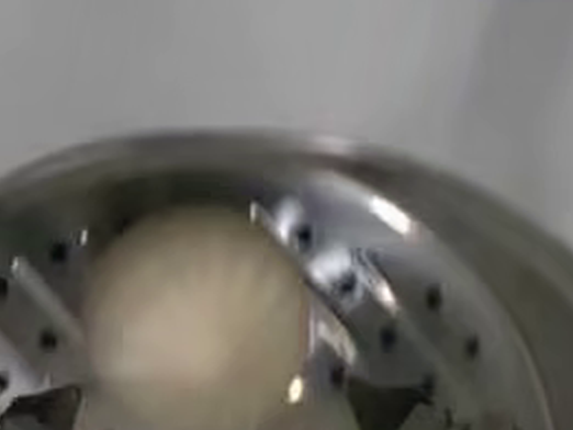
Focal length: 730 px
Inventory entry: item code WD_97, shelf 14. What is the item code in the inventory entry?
The item code is WD_97.
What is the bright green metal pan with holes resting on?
The metal isn't green; it's silver.
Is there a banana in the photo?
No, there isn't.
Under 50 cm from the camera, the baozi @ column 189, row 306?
Yes.
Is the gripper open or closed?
The gripper looks open, with its two dark tips apart.
